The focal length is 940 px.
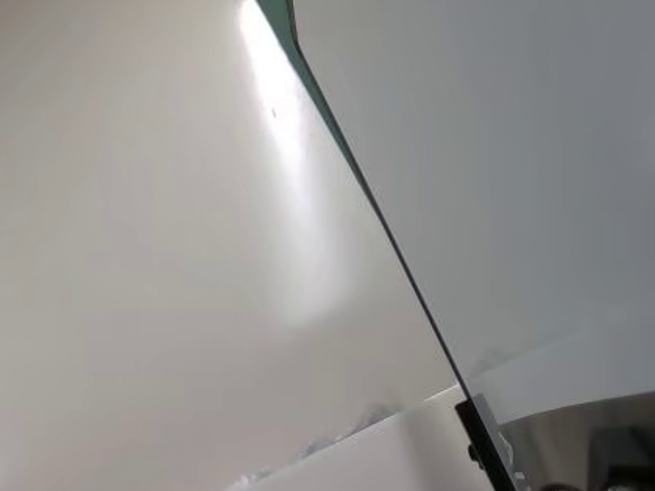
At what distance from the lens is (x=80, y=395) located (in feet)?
4.681

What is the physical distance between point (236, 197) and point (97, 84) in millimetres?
343

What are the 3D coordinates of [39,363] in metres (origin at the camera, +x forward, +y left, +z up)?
(1.461, 0.432, -0.180)

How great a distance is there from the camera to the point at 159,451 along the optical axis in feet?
4.495

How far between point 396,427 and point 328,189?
48.8 cm

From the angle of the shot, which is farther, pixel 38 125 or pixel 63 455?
pixel 38 125

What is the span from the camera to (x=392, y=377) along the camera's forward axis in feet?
4.488

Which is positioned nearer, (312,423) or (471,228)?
(471,228)

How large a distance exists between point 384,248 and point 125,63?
58.1cm

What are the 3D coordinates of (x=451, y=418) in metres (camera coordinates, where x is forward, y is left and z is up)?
(1.155, -0.153, -0.215)

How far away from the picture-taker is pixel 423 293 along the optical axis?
93.7 cm

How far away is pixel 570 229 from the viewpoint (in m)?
0.438

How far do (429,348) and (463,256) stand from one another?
71.2 centimetres

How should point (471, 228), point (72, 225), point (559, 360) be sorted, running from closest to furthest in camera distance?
point (559, 360) < point (471, 228) < point (72, 225)

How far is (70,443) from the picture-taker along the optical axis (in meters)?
1.397

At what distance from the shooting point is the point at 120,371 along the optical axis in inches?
56.42

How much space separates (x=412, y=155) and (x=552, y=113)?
0.312m

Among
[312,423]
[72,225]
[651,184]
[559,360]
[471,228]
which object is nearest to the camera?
[651,184]

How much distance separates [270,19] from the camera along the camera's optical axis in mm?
1696

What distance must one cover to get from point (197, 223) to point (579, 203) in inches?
45.64

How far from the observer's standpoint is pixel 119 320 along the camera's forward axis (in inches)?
57.91

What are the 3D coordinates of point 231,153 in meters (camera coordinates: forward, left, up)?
(1.575, 0.156, 0.150)

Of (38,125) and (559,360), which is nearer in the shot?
(559,360)
